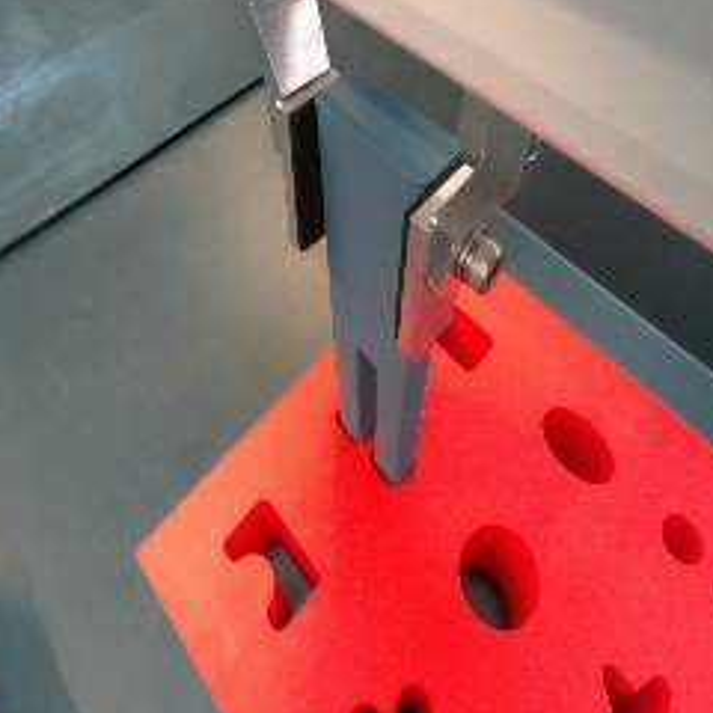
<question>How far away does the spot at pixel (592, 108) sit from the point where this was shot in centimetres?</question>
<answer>About 6.7 cm</answer>
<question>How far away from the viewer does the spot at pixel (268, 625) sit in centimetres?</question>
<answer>About 19.6 cm</answer>
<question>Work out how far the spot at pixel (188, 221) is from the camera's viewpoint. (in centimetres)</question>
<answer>About 37.4 cm</answer>
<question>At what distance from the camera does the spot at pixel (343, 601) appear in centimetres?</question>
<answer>About 20.1 cm</answer>
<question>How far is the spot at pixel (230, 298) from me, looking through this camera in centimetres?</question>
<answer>About 34.0 cm</answer>
